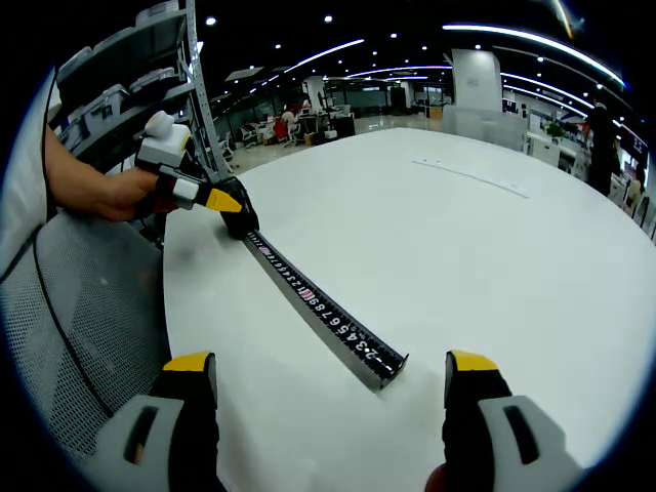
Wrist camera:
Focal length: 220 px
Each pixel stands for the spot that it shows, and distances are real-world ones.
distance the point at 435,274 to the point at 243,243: 251 millimeters
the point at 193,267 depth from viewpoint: 270 millimeters
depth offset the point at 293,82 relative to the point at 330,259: 4484 millimeters
